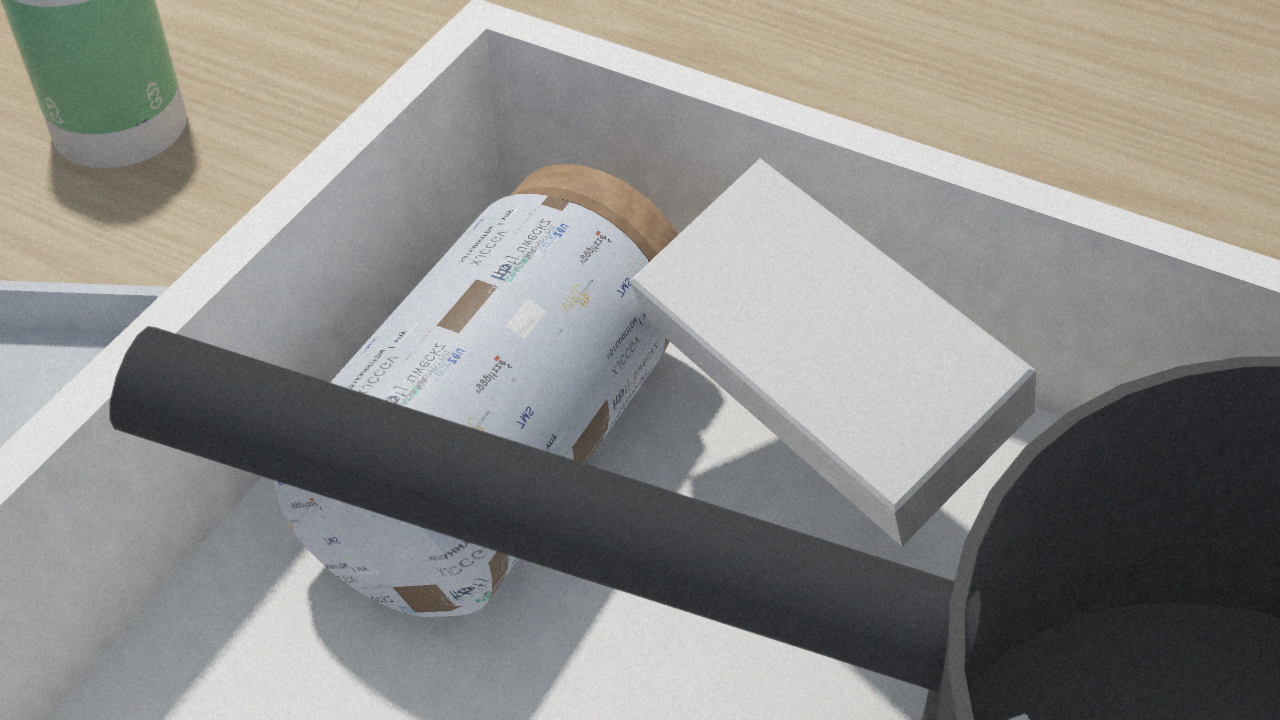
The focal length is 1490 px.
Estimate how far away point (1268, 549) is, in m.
0.37
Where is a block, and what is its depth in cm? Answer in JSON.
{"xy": [836, 349], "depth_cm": 36.2}
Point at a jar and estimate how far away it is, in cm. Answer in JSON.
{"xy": [501, 365], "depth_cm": 37.0}
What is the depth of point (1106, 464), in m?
0.34
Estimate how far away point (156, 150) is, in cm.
52.2
